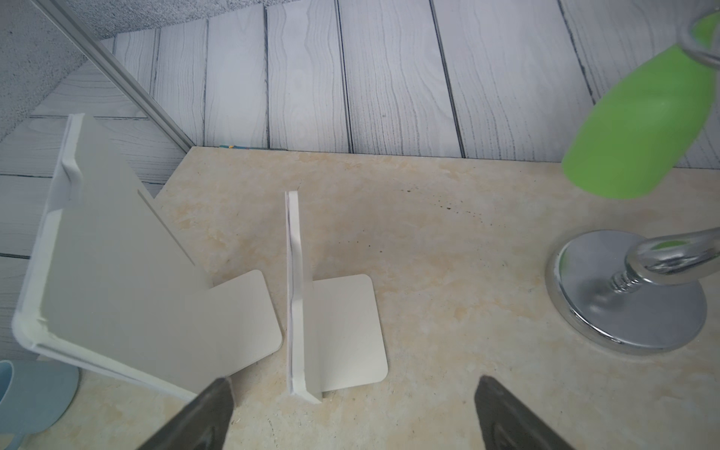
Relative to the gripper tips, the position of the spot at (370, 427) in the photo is lower.
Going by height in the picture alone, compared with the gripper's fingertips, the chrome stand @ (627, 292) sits higher.
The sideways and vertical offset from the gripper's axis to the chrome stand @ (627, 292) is 0.31 m right and 0.09 m down.
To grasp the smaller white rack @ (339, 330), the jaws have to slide left.
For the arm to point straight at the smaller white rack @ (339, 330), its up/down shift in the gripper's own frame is 0.18 m down.
